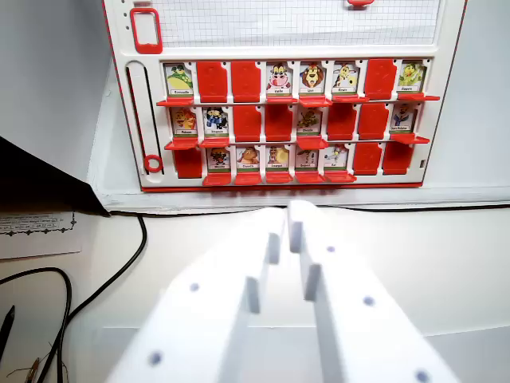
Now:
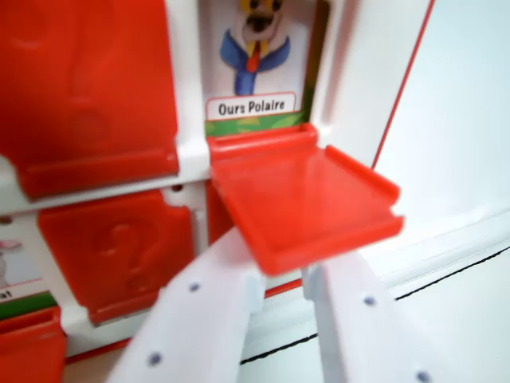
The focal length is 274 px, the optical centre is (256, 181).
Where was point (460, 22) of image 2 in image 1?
[469, 108]
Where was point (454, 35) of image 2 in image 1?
[467, 112]
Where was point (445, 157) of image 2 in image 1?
[470, 154]
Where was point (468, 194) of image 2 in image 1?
[486, 173]
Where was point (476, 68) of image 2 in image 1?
[481, 122]
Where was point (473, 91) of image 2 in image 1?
[481, 130]
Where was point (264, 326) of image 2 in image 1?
[392, 200]
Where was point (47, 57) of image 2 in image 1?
[371, 117]
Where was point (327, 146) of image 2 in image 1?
[417, 136]
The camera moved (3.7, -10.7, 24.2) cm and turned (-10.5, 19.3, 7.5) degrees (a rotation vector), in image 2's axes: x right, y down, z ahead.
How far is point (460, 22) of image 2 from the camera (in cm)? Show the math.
Match in image 1: (469, 108)
Lens distortion: small
Corrected for the turn = (469, 108) rotated by (10.5, -19.3, -7.5) degrees = (345, 49)
Parallax in x = 345 - 460 = -115 px
Pixels from centre = 345 - 256 = 89 px
Depth = (focal length · move right - pixels from centre · move ahead) / parallax = (274 · 3.7 - 89 · 24.2) / (-115) = (1013.8 - 2153.8) / (-115) = -1140 / (-115) = 9.9 cm
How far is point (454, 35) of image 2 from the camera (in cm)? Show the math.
Match in image 1: (467, 112)
Lens distortion: small
Corrected for the turn = (467, 112) rotated by (10.5, -19.3, -7.5) degrees = (343, 53)
Parallax in x = 343 - 454 = -111 px
Pixels from centre = 343 - 256 = 87 px
Depth = (focal length · move right - pixels from centre · move ahead) / parallax = (274 · 3.7 - 87 · 24.2) / (-111) = (1013.8 - 2105.4) / (-111) = -1091.6 / (-111) = 9.8 cm
